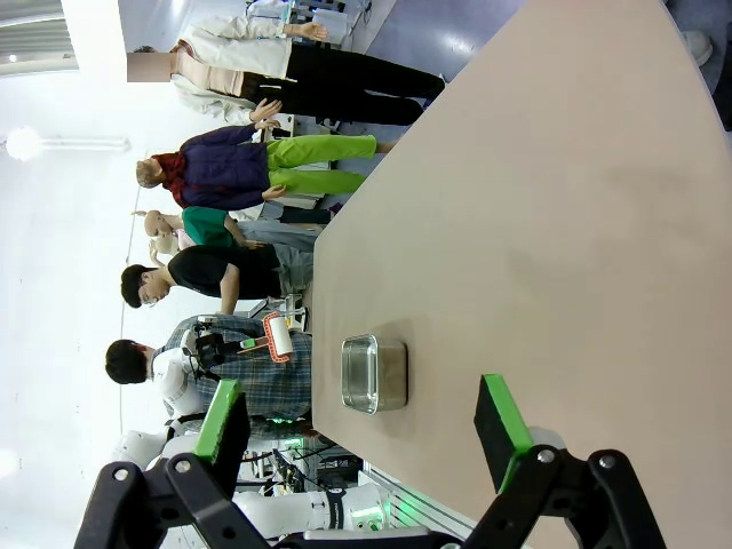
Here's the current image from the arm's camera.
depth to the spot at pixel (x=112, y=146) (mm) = 4546
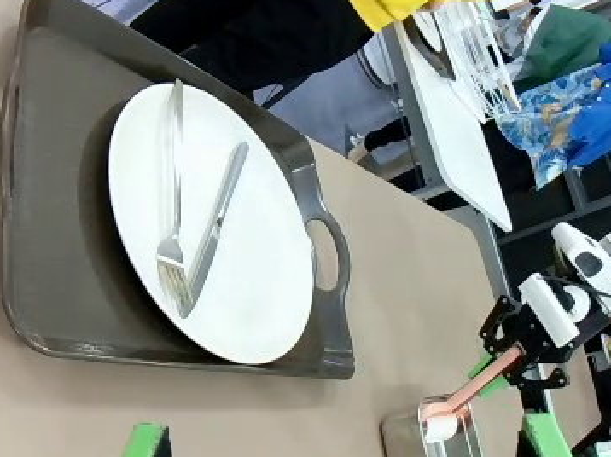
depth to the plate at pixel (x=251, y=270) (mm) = 550
